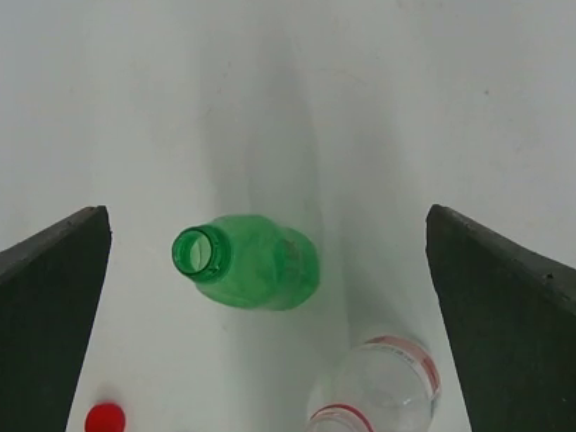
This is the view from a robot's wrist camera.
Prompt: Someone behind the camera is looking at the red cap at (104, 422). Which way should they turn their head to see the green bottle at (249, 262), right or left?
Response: Right

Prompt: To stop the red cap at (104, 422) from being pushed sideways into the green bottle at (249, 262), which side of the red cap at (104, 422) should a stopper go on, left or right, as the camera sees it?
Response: Right

